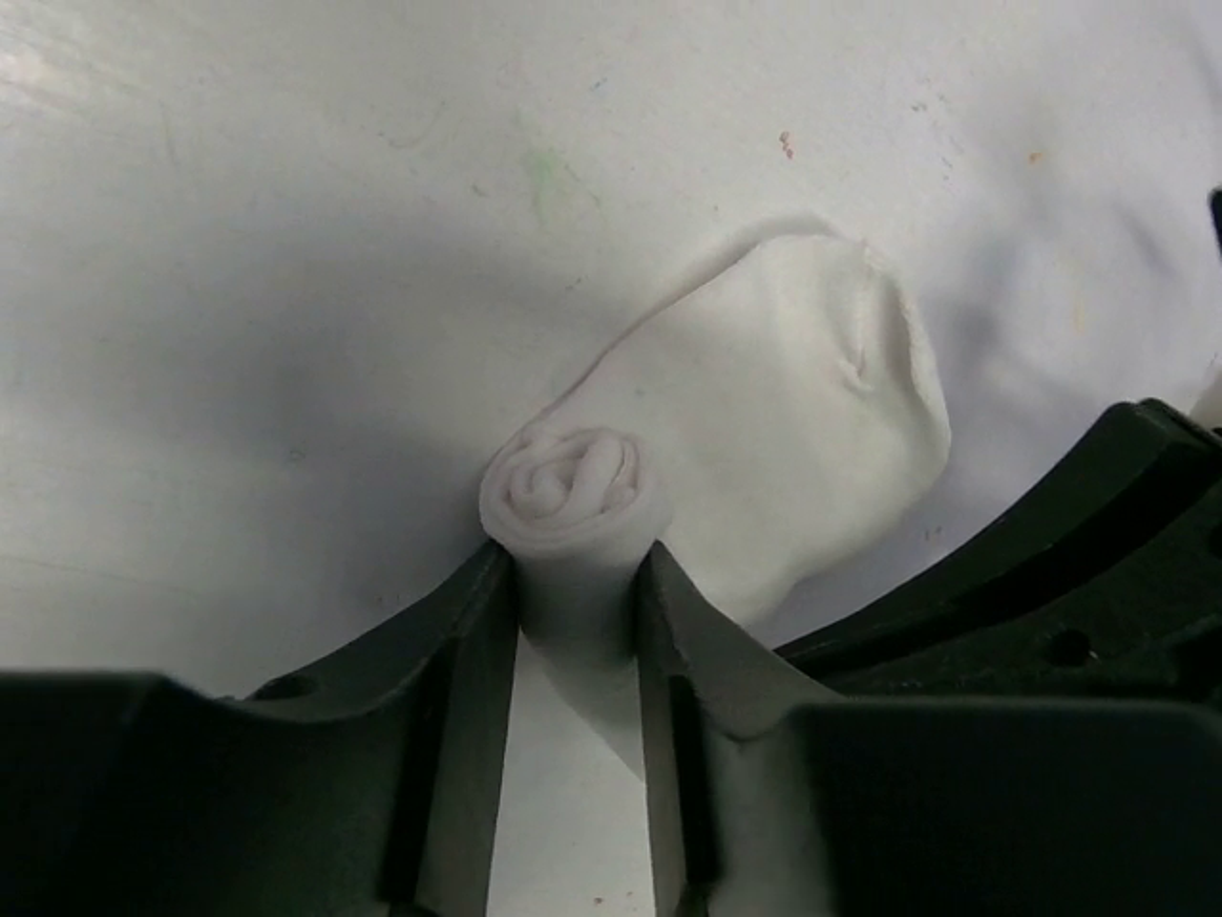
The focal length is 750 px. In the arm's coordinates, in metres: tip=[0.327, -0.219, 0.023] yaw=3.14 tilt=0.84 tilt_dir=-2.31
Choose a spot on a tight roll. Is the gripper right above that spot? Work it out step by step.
Tight roll: at (573, 493)
Where the gripper would land: (578, 552)
Gap right in the picture ≈ -0.003 m
Gap up in the picture ≈ 0.014 m
Picture right, in the arm's axes = (cos(yaw), sin(yaw)) = (cos(3.14), sin(3.14)) = (-1.000, 0.002)
Picture up, in the arm's axes = (-sin(yaw), cos(yaw)) = (-0.002, -1.000)
Move = gap right × picture right + gap up × picture up = -0.003 × (-1.000, 0.002) + 0.014 × (-0.002, -1.000) = (0.003, -0.014) m
Target = tip + move = (0.327, -0.219) + (0.003, -0.014) = (0.330, -0.233) m
Distance to move = √(0.003² + (-0.014)²) = 0.014 m
Lined up (within 0.02 m)? 0.014 < 0.02, so yes
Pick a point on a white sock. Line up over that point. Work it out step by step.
White sock: at (802, 411)
Where the gripper would land: (578, 552)
Gap right in the picture ≈ 0.068 m
Gap up in the picture ≈ 0.019 m
Picture right, in the arm's axes = (cos(yaw), sin(yaw)) = (cos(3.14), sin(3.14)) = (-1.000, 0.002)
Picture up, in the arm's axes = (-sin(yaw), cos(yaw)) = (-0.002, -1.000)
Move = gap right × picture right + gap up × picture up = 0.068 × (-1.000, 0.002) + 0.019 × (-0.002, -1.000) = (-0.068, -0.019) m
Target = tip + move = (0.327, -0.219) + (-0.068, -0.019) = (0.259, -0.238) m
Distance to move = √((-0.068)² + (-0.019)²) = 0.071 m
Already lined up (within 0.02 m)? 0.071 ≥ 0.02, so no
